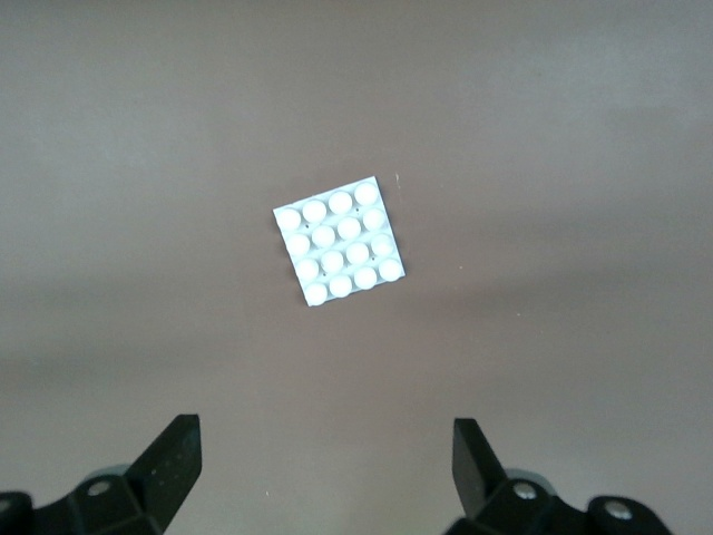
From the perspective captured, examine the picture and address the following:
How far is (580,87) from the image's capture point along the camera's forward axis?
0.49m

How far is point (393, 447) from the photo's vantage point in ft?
1.95

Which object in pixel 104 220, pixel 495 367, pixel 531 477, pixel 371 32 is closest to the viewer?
pixel 371 32

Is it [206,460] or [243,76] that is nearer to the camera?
[243,76]

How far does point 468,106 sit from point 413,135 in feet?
0.23

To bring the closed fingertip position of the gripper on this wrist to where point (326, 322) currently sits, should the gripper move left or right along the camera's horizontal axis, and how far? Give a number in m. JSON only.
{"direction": "left", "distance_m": 0.030}

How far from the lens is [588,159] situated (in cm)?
51.3

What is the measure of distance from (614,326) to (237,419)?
515 mm

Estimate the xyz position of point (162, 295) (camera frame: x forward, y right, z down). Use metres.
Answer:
(0.535, -0.246, 0.033)

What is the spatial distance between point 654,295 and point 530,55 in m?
0.34

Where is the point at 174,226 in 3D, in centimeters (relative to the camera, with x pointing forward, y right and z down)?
(51.7, -22.2, -5.1)

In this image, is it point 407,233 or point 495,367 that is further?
point 495,367

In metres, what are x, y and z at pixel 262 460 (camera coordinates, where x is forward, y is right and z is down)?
(0.591, -0.134, 0.264)

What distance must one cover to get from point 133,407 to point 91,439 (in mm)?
77

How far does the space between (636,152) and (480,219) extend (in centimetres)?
20.1

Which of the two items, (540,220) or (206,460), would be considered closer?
(540,220)

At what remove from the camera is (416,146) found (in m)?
0.51

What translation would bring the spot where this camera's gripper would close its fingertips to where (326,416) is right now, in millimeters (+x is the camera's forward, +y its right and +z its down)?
(416, -33, 138)

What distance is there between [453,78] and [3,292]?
60.0cm

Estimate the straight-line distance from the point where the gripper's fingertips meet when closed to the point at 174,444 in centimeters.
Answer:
5.7

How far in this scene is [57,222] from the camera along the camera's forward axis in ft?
1.67

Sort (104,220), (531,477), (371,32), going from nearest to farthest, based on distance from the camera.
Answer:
1. (371,32)
2. (104,220)
3. (531,477)

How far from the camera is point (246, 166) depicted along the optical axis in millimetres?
504

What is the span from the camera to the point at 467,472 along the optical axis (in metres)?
0.13

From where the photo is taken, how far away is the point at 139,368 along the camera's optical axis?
21.88 inches

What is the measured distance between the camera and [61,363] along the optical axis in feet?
1.81

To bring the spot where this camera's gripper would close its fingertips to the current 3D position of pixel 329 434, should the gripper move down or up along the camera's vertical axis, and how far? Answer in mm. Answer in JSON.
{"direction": "down", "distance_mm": 165}
